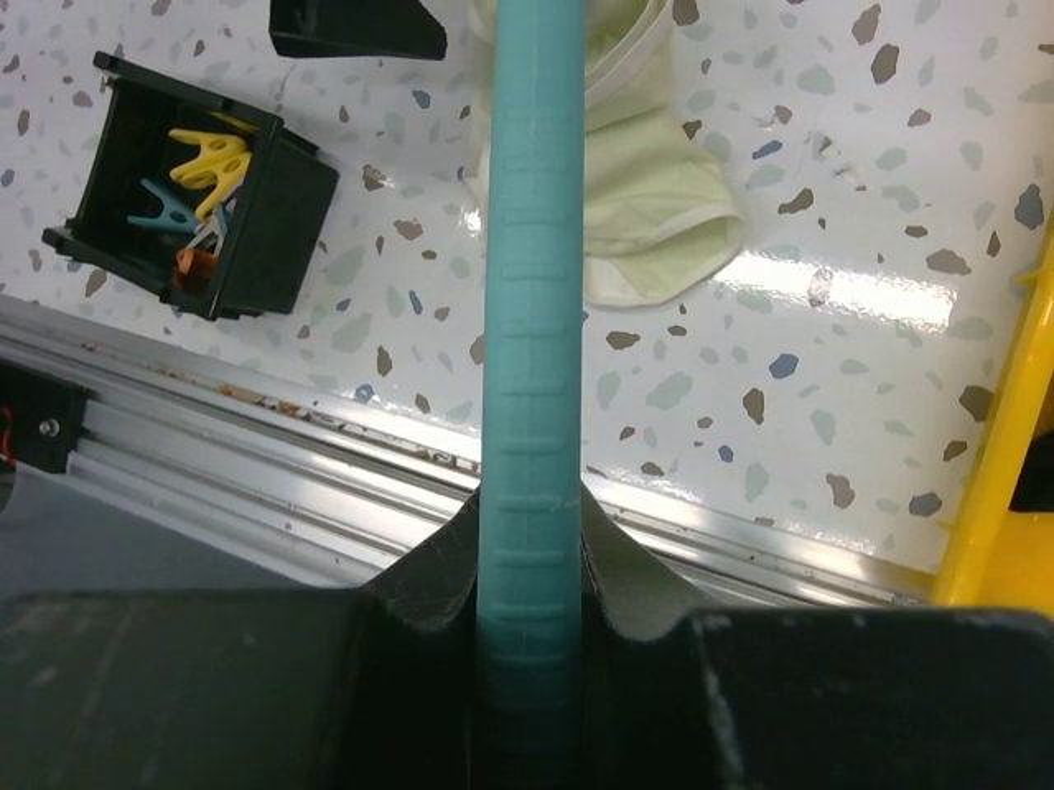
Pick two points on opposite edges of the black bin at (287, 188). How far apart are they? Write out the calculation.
Actual span ≈ 16.2 cm
Edge pixels: (94, 163), (315, 244)
Apparent span = √((315 - 94)² + (244 - 163)²) = 235 px
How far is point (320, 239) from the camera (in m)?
0.43
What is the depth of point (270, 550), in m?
0.44
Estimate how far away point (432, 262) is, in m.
0.41
